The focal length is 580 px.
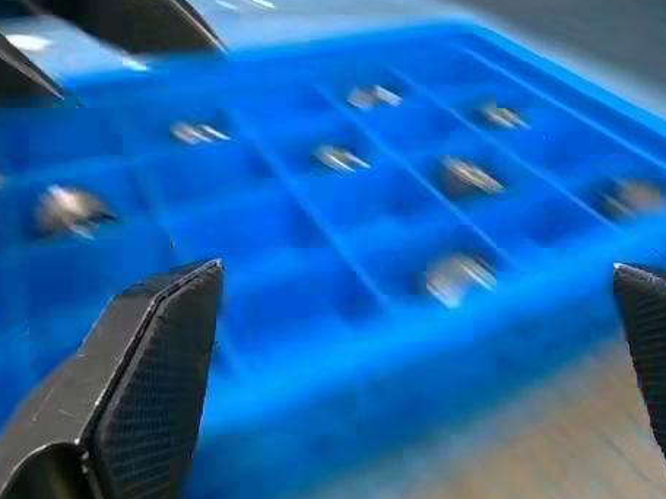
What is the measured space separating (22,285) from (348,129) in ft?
0.514

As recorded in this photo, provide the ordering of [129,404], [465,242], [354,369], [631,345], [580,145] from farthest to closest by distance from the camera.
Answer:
[580,145], [465,242], [354,369], [631,345], [129,404]

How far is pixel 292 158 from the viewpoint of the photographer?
0.269 m

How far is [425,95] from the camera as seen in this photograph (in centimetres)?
30.3

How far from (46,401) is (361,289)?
144mm

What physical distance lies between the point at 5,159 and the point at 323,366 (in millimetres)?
180

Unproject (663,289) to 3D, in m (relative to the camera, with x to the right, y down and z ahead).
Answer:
(0.051, 0.006, 0.087)

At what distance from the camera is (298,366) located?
14.7 centimetres

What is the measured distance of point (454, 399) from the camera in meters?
0.188

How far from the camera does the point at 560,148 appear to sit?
285 mm

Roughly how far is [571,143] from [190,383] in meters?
0.253

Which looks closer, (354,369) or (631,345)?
(631,345)

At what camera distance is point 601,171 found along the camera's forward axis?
0.255 metres

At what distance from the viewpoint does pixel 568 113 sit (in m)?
0.285

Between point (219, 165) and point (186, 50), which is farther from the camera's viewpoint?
point (219, 165)

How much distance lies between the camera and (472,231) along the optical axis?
221mm

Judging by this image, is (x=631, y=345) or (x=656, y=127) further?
(x=656, y=127)

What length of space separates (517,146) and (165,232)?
0.169 m

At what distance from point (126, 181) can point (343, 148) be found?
0.334 feet

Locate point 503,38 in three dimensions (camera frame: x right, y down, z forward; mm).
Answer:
(102, -127, 339)

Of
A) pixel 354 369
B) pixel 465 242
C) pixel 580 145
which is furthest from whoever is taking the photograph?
pixel 580 145

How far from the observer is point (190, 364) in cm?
8.7

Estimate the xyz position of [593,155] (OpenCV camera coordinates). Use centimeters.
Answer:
(12.6, -4.6, 27.4)
